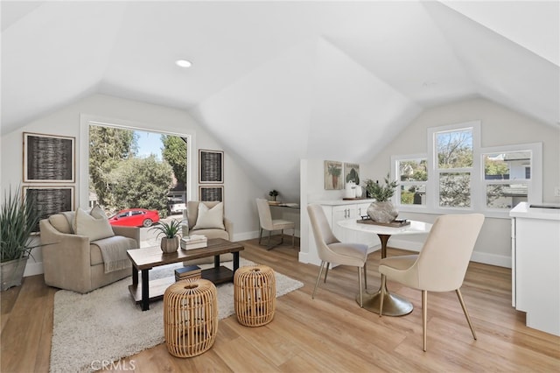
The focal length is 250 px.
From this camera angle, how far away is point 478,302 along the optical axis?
2.51m

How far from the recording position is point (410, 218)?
452 centimetres

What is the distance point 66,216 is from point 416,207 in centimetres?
519

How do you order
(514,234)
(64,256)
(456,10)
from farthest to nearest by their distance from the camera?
(64,256) > (514,234) > (456,10)

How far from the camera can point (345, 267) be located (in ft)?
11.9

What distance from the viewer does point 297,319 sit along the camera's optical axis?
7.21 feet

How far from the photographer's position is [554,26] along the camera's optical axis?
1.38m

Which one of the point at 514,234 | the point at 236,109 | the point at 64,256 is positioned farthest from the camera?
the point at 236,109

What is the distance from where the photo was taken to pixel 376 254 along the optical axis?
4.25 m

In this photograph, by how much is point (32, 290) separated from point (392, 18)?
443cm

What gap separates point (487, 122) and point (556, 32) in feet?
9.06

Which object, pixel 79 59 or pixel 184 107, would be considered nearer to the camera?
pixel 79 59

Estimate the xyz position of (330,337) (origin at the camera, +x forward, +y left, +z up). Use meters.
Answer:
(1.93, -0.38, -1.15)

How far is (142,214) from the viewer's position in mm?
4367

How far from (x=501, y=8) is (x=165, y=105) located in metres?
4.25

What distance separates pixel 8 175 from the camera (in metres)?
3.06

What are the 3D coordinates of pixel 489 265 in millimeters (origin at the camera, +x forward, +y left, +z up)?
(3623, -2998, -1133)

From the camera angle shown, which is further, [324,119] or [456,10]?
[324,119]

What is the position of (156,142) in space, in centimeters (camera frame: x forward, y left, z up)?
(446, 218, 78)

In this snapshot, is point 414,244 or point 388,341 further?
point 414,244

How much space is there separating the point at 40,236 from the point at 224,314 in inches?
95.0

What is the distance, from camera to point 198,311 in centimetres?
176

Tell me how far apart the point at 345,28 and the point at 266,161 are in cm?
264
